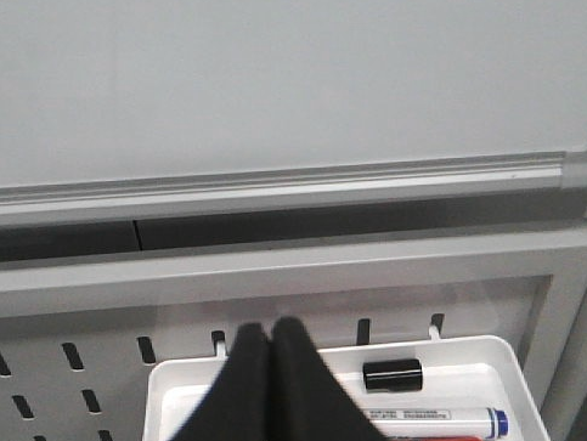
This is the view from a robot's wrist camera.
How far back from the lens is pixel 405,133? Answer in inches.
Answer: 10.4 in
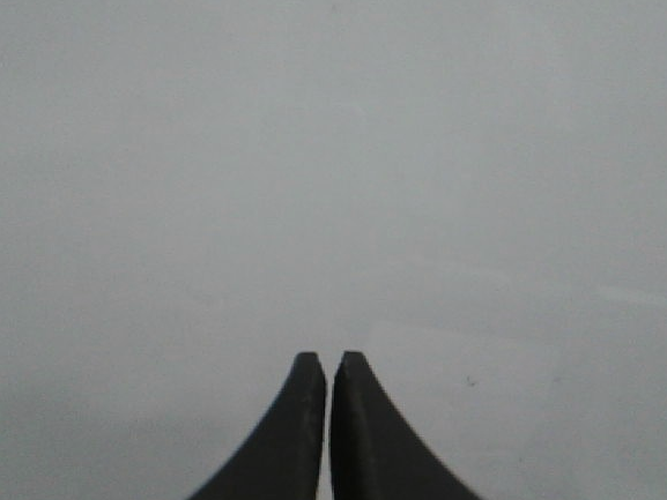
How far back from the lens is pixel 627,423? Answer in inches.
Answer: 8.7 in
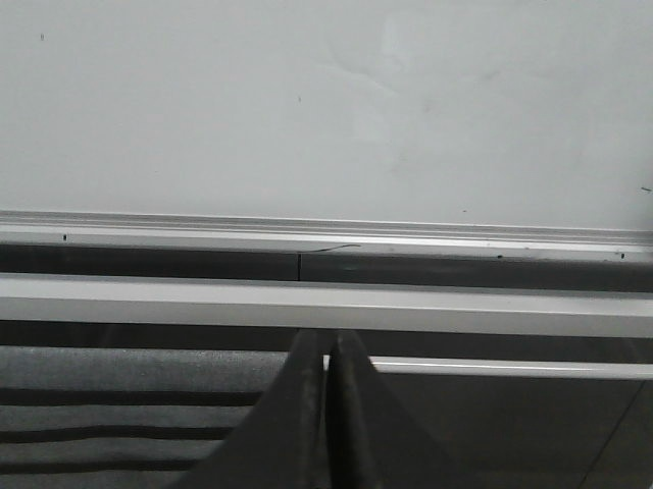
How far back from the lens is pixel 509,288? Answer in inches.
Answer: 10.8 in
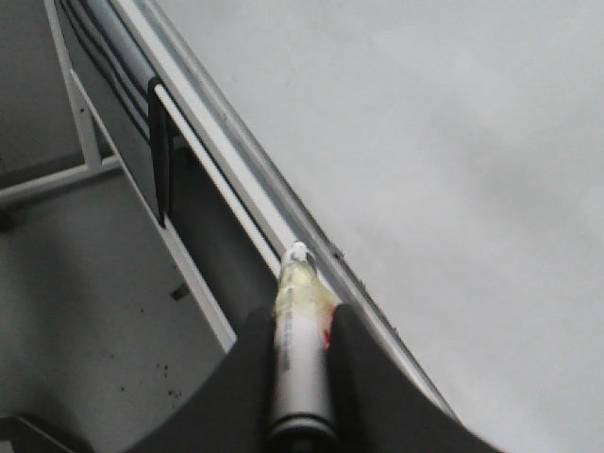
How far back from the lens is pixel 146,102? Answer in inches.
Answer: 21.6 in
